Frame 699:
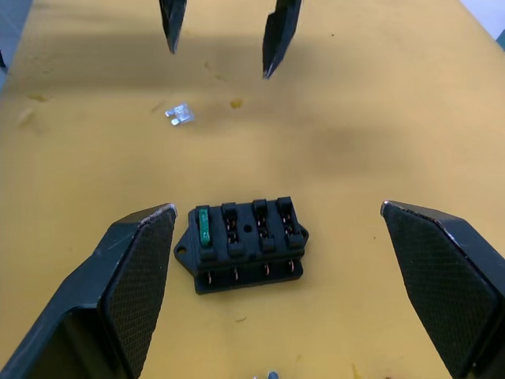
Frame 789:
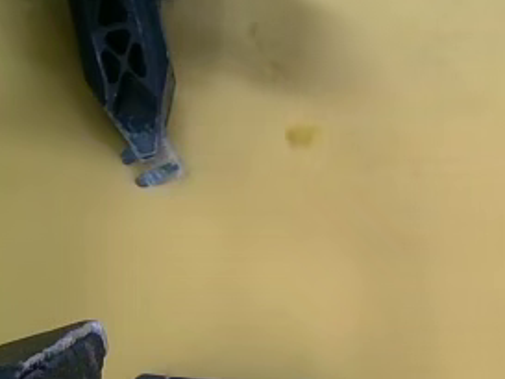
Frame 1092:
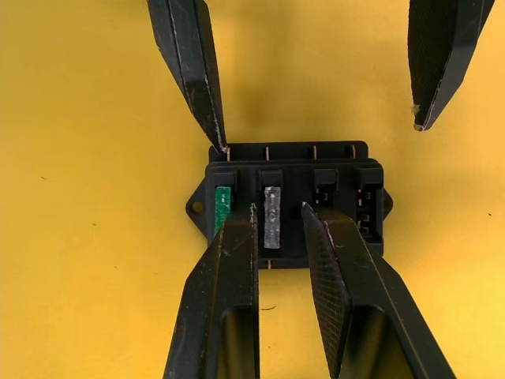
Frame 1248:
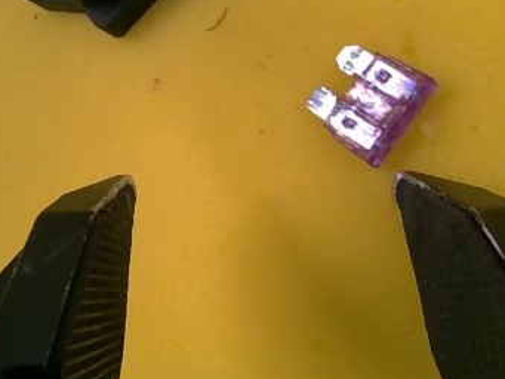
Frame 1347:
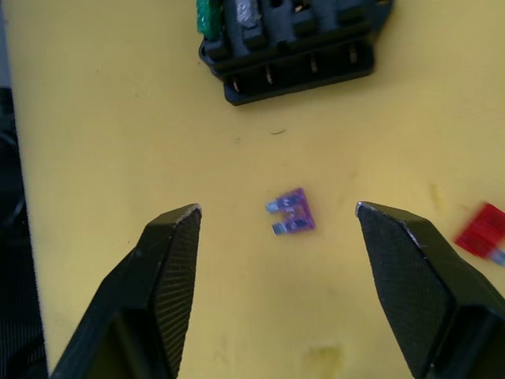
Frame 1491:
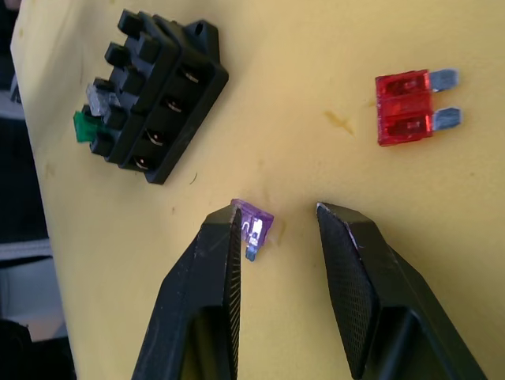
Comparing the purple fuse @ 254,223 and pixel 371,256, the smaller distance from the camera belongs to pixel 371,256.
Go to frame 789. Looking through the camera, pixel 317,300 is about 221 millimetres away.
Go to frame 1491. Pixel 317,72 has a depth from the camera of 98 millimetres.
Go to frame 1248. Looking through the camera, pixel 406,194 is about 97 millimetres away.
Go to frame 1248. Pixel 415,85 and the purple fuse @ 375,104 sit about 8 millimetres from each other.
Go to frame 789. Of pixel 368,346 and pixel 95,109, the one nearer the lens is pixel 368,346.
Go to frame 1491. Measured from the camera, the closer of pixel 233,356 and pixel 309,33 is pixel 233,356.
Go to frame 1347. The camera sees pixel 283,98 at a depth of 136 millimetres.
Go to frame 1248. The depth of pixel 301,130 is 112 millimetres.
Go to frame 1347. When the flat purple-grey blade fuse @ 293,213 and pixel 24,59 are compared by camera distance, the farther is pixel 24,59.
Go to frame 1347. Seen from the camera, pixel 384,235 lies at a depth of 89 millimetres.
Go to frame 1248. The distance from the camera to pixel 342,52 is 108 millimetres.
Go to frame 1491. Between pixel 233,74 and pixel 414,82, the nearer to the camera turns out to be pixel 414,82.
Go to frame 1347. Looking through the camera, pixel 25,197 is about 185 millimetres away.
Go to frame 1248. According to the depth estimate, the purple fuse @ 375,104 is 103 millimetres from the camera.
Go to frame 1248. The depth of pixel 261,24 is 117 millimetres.
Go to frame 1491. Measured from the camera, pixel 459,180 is 71 millimetres away.
